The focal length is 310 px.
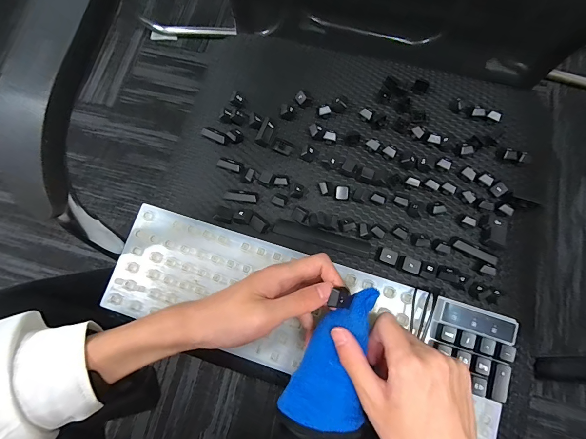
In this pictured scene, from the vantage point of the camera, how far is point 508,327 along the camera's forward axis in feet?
1.029

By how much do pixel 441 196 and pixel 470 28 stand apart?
80.8 cm

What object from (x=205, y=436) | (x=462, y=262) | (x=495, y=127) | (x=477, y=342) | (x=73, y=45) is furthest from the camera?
(x=205, y=436)

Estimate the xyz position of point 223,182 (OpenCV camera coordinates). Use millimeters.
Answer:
(-89, -47, 397)

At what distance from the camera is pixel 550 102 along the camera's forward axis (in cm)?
90.1

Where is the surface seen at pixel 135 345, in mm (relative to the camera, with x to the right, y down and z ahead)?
(-123, 99, 243)

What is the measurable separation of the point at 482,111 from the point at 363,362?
0.340m

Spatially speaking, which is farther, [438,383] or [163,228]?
[163,228]

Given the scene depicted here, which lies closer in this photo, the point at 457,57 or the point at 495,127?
the point at 495,127

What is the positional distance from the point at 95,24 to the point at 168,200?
0.635 feet

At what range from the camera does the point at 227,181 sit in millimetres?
396

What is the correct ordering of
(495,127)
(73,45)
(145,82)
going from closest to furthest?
1. (73,45)
2. (495,127)
3. (145,82)

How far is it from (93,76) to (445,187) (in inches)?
42.52

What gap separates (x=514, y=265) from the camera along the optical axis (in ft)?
2.922

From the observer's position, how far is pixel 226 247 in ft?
1.162

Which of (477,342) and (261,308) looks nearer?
(261,308)

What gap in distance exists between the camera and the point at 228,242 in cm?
35.7

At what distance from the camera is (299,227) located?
0.372 meters

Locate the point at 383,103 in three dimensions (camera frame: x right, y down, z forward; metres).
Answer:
(0.121, -0.155, 0.417)

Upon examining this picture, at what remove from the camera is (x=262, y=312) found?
0.241 metres

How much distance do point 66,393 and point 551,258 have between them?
1.037 metres

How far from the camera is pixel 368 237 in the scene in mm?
365

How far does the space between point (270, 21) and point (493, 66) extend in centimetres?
67.4
